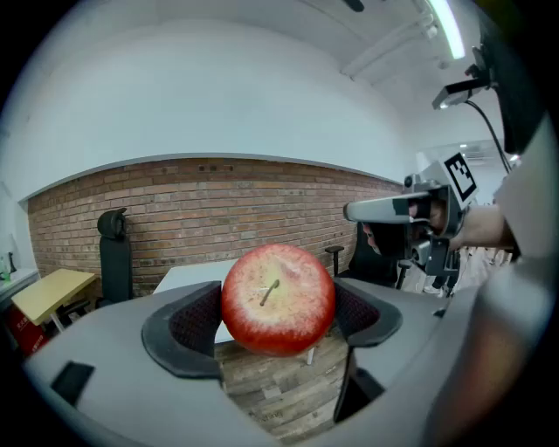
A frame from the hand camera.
Give me the range from the camera to the apple seen at (x=278, y=299). (in inches) Reply in plain English. That's 2.4 inches.
Depth ordering question: point (x=389, y=150) in front of point (x=378, y=257) relative to the camera? no
Would you say point (x=279, y=132) sits under 14 inches away from the camera? no
If I'm looking through this camera, how far away is point (x=278, y=154) in inches? Reply in plain English. Its depth is about 31.1 inches.
What is the depth value of point (x=253, y=193) in inches? Reply in plain English. Point (x=253, y=193) sits about 35.0 inches away.
